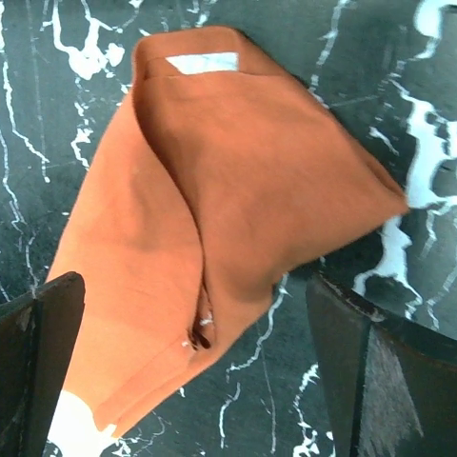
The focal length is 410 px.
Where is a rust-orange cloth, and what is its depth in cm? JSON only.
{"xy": [235, 186], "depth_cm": 14.6}
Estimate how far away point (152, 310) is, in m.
0.18
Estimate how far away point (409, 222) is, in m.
0.14
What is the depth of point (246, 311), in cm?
16.7
